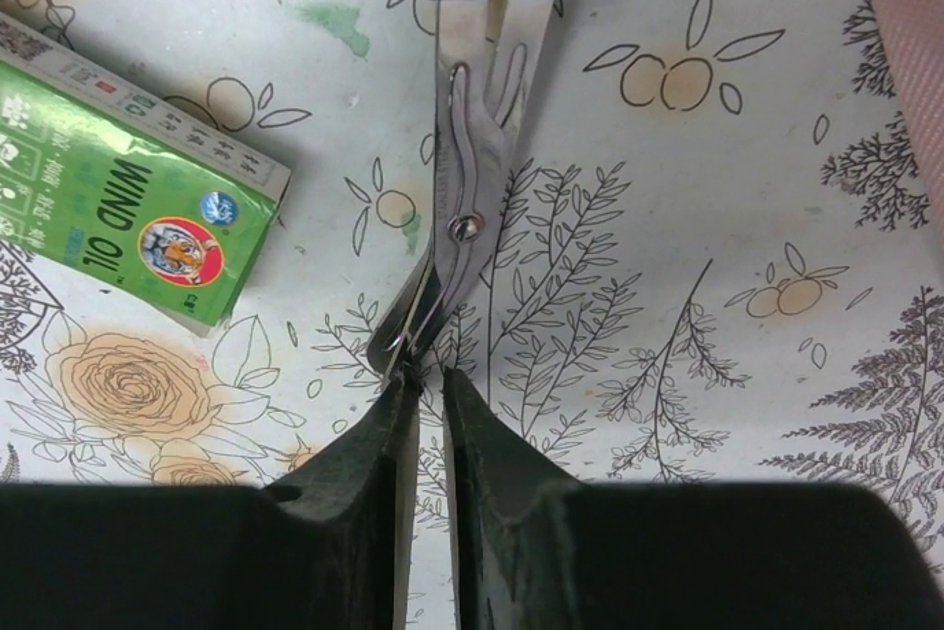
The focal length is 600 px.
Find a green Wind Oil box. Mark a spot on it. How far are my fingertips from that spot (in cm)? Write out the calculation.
Where the fingertips would meet: pixel (430, 380), depth ≈ 14.9 cm
Green Wind Oil box: pixel (58, 159), depth ≈ 9.7 cm
Forward = object depth − fingertip depth = 9.7 − 14.9 = -5.2 cm
Right of the fingertips ≈ -6.1 cm
Down from the fingertips ≈ -4.3 cm
Straight-line distance = √(forward² + right² + down²) = √((-5.2)² + (-6.1)² + (-4.3)²) = 9.1 cm
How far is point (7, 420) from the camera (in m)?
0.163
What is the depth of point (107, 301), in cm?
13.7
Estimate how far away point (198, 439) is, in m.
0.167
